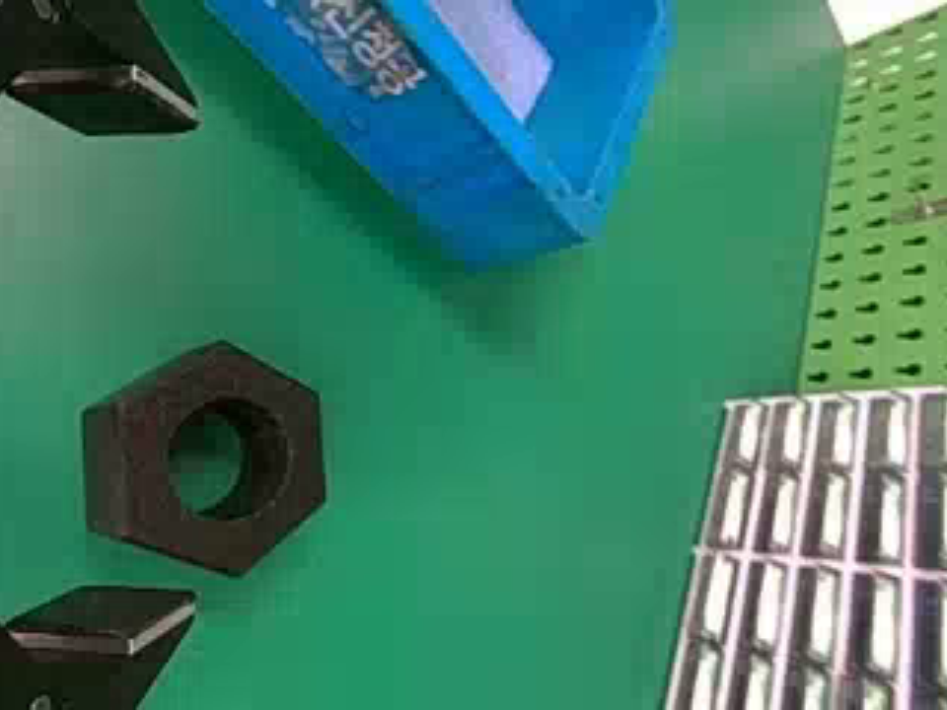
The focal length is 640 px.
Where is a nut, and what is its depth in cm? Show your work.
Position in the image: (285, 489)
Edge pixels: (204, 347), (204, 566)
Apparent size = 566 − 347 = 219 px
Real size ≈ 8.7 cm
Distance = focal length × real size / apparent size = 640 × 8.7 / 219 = 25.4 cm
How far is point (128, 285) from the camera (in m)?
0.284
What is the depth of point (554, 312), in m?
0.495
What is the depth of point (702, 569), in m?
0.576
